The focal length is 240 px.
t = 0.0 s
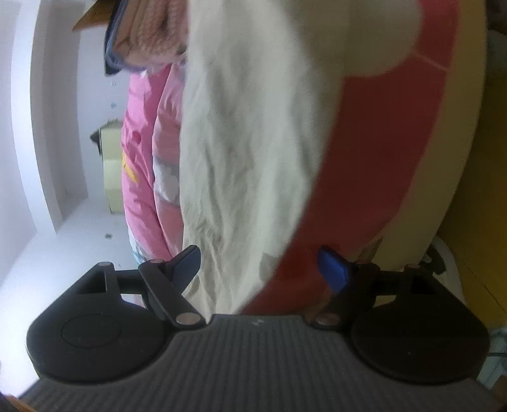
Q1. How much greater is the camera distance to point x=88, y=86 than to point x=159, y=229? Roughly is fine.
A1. 1.3 metres

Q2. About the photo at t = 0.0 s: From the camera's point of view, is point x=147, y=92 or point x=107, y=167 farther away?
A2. point x=107, y=167

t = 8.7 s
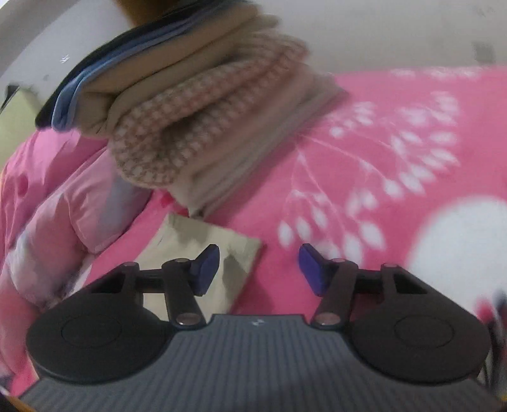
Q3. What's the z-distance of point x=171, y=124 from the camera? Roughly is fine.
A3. 0.2 metres

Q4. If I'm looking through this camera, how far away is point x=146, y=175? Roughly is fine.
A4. 0.2 metres

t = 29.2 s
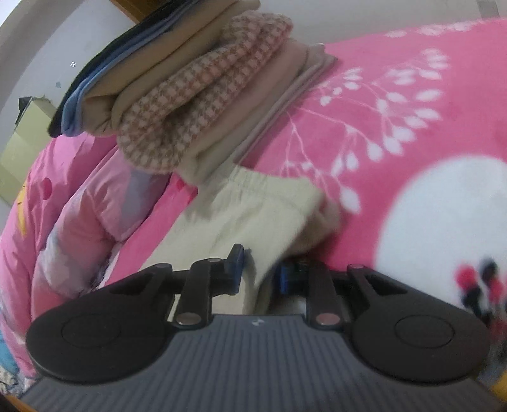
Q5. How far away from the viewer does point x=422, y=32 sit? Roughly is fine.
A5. 0.2 metres

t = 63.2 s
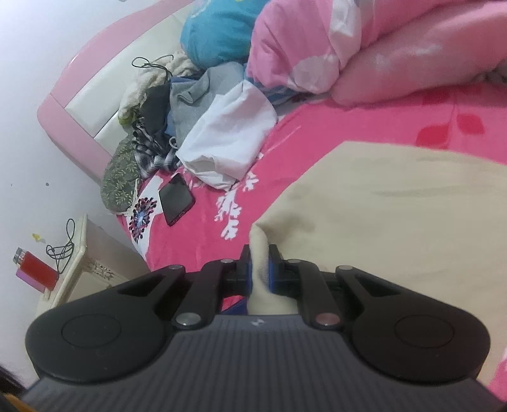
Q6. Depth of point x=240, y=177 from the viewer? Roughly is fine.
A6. 0.4 metres

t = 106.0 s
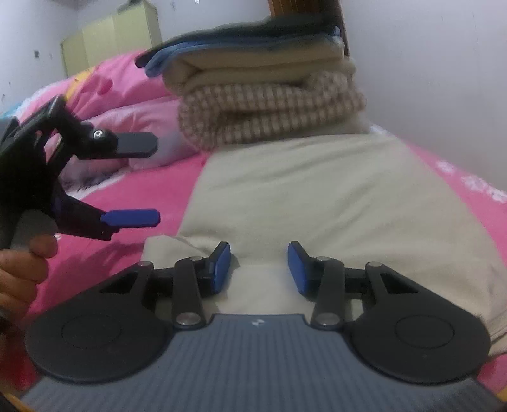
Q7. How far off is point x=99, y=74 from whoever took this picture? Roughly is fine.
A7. 0.5 metres

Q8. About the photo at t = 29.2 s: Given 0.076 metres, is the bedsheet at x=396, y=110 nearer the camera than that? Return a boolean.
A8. false

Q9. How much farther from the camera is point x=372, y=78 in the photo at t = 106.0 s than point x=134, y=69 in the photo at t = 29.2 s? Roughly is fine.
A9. 1.1 metres

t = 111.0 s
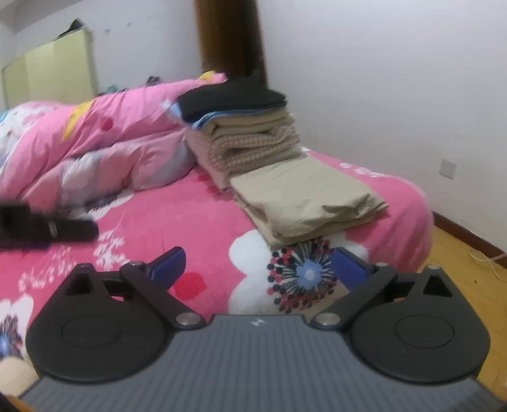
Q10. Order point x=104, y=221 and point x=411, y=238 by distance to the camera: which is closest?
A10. point x=411, y=238

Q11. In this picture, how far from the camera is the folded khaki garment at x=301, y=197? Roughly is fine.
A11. 0.4 metres

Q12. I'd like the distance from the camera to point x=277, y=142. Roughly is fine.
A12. 0.5 metres

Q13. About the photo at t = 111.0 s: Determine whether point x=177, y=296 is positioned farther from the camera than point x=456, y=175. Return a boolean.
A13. false

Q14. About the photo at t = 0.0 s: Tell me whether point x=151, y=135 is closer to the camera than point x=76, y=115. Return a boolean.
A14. true

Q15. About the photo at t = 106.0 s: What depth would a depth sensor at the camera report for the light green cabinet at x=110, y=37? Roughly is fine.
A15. 1.6 metres

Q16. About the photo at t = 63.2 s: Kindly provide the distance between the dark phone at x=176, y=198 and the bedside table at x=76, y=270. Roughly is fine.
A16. 0.4 metres

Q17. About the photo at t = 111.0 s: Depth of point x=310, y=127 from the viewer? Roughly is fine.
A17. 1.7 metres

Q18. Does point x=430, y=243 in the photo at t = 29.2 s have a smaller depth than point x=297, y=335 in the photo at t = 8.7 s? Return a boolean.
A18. false

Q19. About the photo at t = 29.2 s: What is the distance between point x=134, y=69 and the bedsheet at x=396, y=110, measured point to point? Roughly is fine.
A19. 0.2 metres

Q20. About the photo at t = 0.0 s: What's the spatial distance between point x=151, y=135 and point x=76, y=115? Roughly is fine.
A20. 2.7 metres

